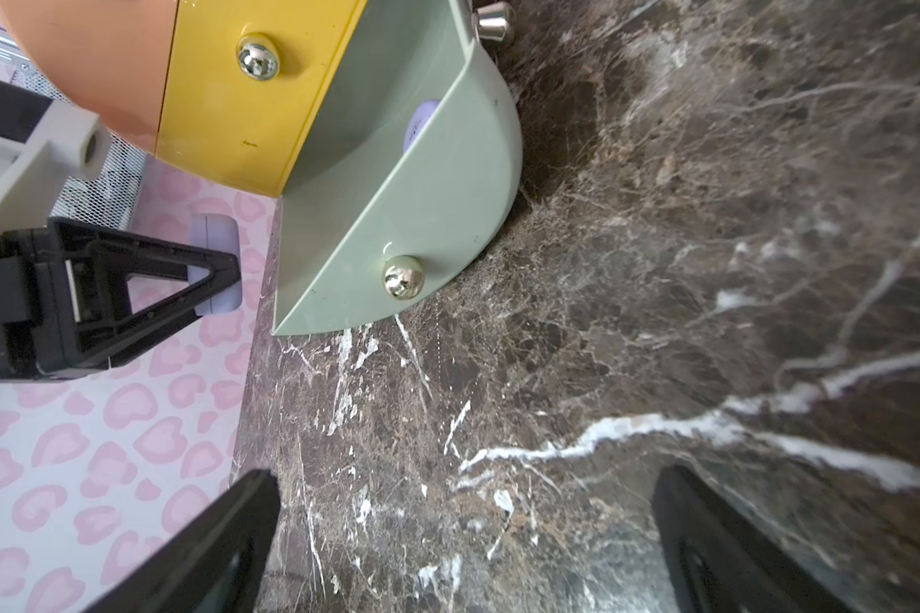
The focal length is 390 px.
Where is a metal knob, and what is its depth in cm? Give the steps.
Position in the image: (404, 276)
Edge pixels: (403, 256), (403, 300)
Apparent size = 300 - 256 = 44 px
Actual size ≈ 2.2 cm
Depth = focal length * actual size / apparent size = 390 * 2.2 / 44 = 19.5 cm
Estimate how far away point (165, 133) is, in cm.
24.7
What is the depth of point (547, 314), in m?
0.198
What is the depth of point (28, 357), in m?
0.175
